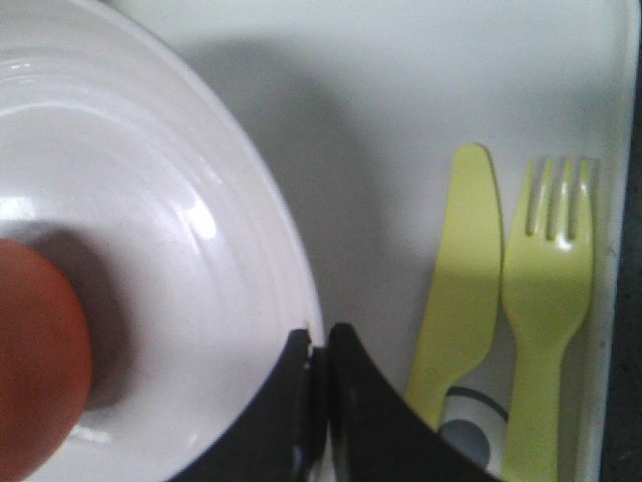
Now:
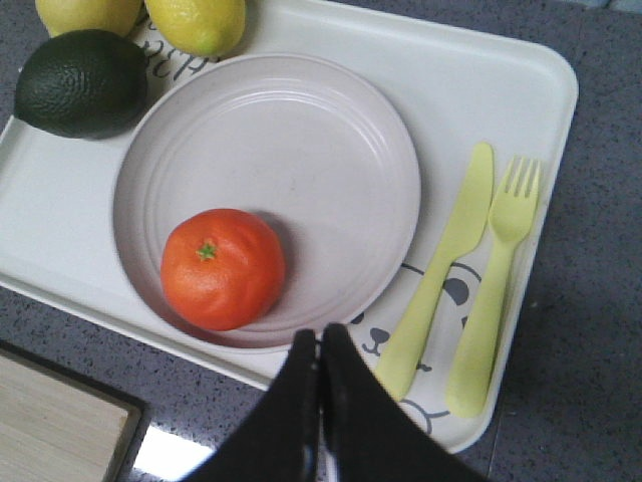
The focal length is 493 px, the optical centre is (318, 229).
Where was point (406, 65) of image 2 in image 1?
[323, 37]
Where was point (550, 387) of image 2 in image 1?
out of view
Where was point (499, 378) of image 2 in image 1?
out of view
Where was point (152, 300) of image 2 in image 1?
out of view
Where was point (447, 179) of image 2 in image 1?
[418, 223]
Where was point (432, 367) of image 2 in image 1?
out of view
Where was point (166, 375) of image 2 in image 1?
out of view
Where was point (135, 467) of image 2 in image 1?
out of view
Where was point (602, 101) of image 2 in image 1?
out of view
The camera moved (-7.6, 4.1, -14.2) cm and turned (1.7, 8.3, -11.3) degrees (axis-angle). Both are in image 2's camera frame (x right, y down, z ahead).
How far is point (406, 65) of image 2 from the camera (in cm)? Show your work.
Same point in image 1: (323, 37)
Lens distortion: small
Without the rotation = (323, 37) rotated by (-1.7, -8.3, 11.3) degrees = (288, 51)
Disparity in x = 288 − 406 = -118 px
Pixels from centre = 288 − 318 = -30 px
Depth = (focal length × move right − pixels from centre × move ahead) / disparity = (493 × (-7.6) − (-30) × (-14.2)) / (-118) = (-3746.8 − 426) / (-118) = -4172.8 / (-118) = 35.4 cm
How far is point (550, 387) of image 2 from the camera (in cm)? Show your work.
Same point in image 1: out of view, so can't triangulate
Depth ≈ 28.5 cm
